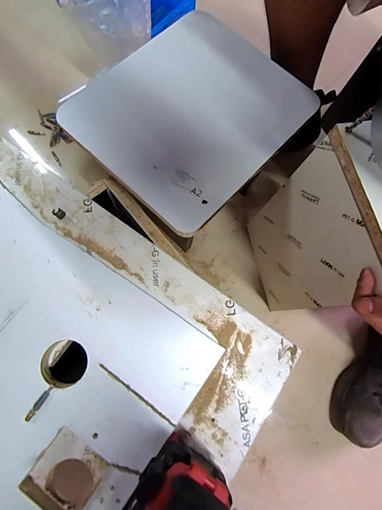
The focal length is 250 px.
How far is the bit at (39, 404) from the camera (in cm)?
26.7
